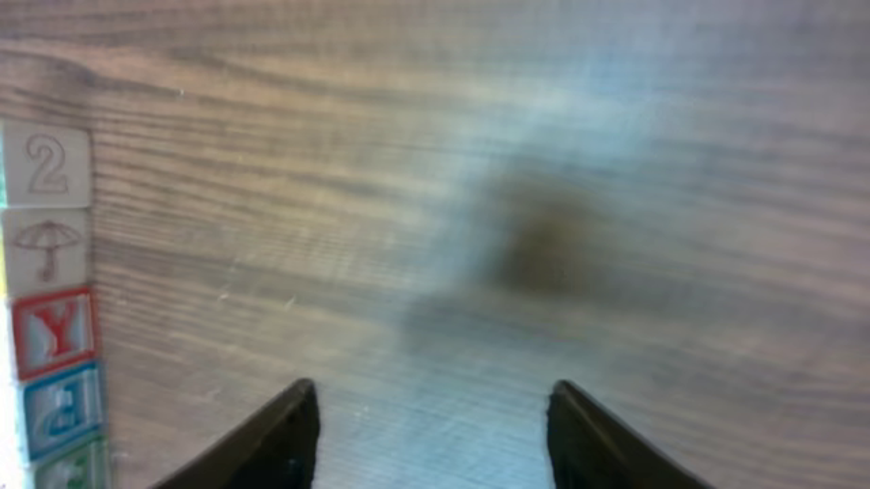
### Give the lateral move that would center the gripper on the wooden block at pixel (44, 150).
(a) 14 cm to the left
(b) 14 cm to the right
a

